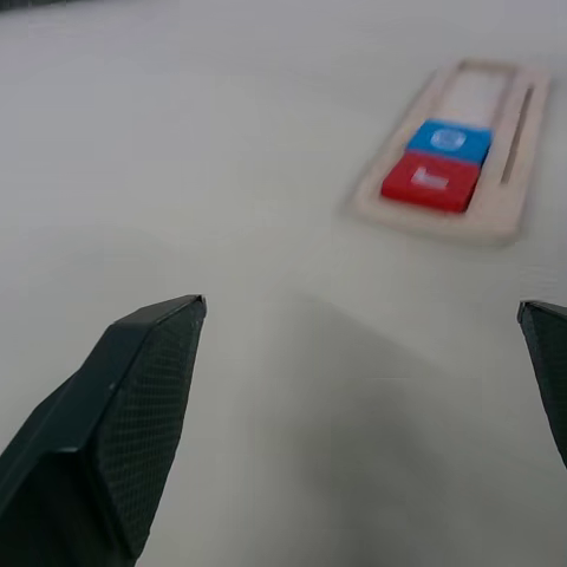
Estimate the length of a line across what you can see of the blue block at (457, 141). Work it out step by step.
Actual size ≈ 3.2 cm
Opposite edges: (416, 133), (488, 148)
Apparent size = √((488 - 416)² + (148 - 133)²) = 74 px
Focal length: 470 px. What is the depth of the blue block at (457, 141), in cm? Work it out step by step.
Depth = focal length × actual size / apparent size = 470 × 3.2 / 74 = 20.3 cm
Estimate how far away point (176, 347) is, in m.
0.08
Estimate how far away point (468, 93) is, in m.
0.25
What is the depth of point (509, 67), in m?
0.27
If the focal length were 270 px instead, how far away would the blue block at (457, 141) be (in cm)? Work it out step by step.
Depth = focal length × actual size / apparent size = 270 × 3.2 / 74 = 11.7 cm
